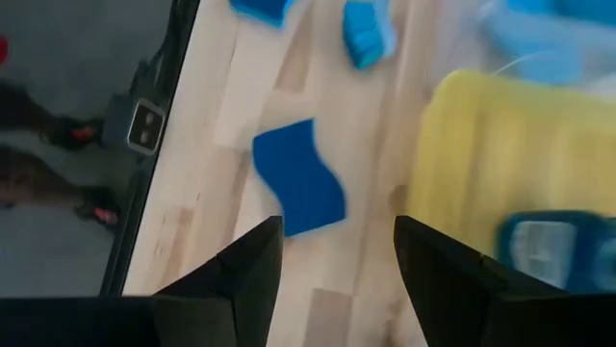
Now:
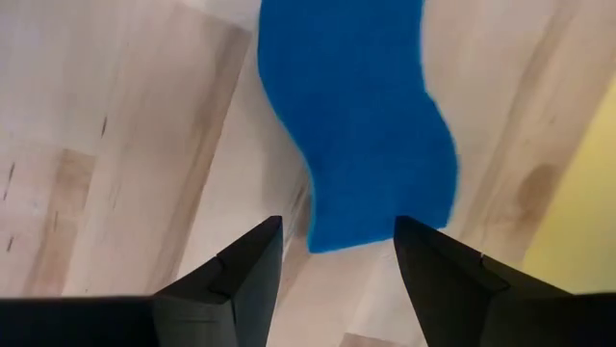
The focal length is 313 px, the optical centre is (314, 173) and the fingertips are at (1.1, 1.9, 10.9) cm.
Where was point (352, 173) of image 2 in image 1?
[302, 202]
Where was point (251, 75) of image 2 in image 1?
[253, 169]
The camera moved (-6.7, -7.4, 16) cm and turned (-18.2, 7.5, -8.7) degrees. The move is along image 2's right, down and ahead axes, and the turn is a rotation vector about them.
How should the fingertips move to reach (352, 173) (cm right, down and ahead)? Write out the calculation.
In image 1: (302, 202)
Lens distortion: small
Corrected for the turn = (302, 202) rotated by (18.2, -7.5, 8.7) degrees = (263, 96)
Disparity in x = 263 - 352 = -89 px
Pixels from centre = 263 - 314 = -51 px
Depth = (focal length × move right - pixels from centre × move ahead) / disparity = (313 × (-6.7) - (-51) × 16) / (-89) = (-2097.1 - (-816)) / (-89) = -1281.1 / (-89) = 14.4 cm
Right of the camera = (x - centre x) × depth / focal length = (352 - 314) × 14.4 / 313 = 1.7 cm
Down from the camera = (y - centre y) × depth / focal length = (173 - 173) × 14.4 / 313 = 0.0 cm
From the fingertips = (right, down, depth) - fingertips = (1.7, 0.0, 14.4) - (1.1, 1.9, 10.9) = (0.6, -1.9, 3.5) cm
Between the fingers? no
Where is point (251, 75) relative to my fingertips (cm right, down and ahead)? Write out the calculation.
In image 1: (253, 169)
Lens distortion: small
Corrected for the turn = (253, 169) rotated by (18.2, -7.5, 8.7) degrees = (213, 50)
Disparity in x = 213 - 251 = -38 px
Pixels from centre = 213 - 314 = -101 px
Depth = (focal length × move right - pixels from centre × move ahead) / disparity = (313 × (-6.7) - (-101) × 16) / (-38) = (-2097.1 - (-1616)) / (-38) = -481.1 / (-38) = 12.7 cm
Right of the camera = (x - centre x) × depth / focal length = (251 - 314) × 12.7 / 313 = -2.6 cm
Down from the camera = (y - centre y) × depth / focal length = (75 - 173) × 12.7 / 313 = -4.0 cm
From the fingertips = (right, down, depth) - fingertips = (-2.6, -4.0, 12.7) - (1.1, 1.9, 10.9) = (-3.7, -5.9, 1.8) cm
Between the fingers? no
